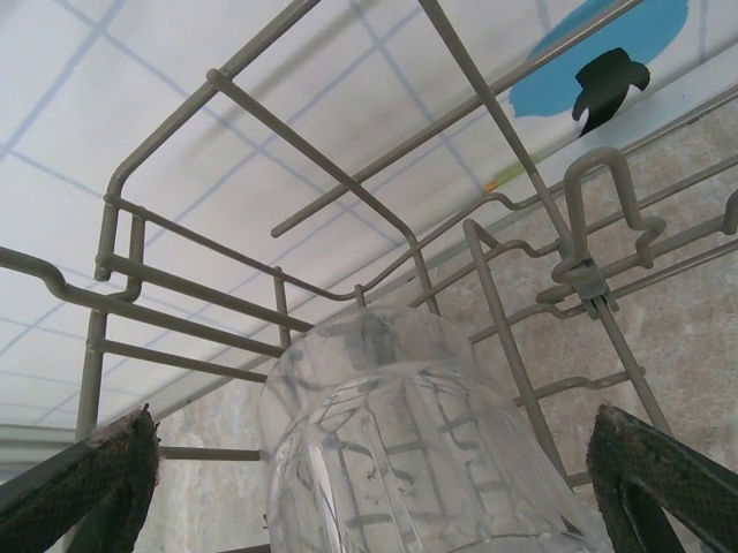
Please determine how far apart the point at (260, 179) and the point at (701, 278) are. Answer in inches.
Roughly 8.4 in
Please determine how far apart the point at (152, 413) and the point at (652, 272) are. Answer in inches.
Roughly 15.7 in
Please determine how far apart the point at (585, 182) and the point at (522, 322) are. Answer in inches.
Roughly 3.1 in
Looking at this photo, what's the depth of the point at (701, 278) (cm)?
Roughly 18.8 cm
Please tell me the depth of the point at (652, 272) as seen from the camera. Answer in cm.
Roughly 19.9 cm
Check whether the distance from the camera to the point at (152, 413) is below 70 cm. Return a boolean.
True
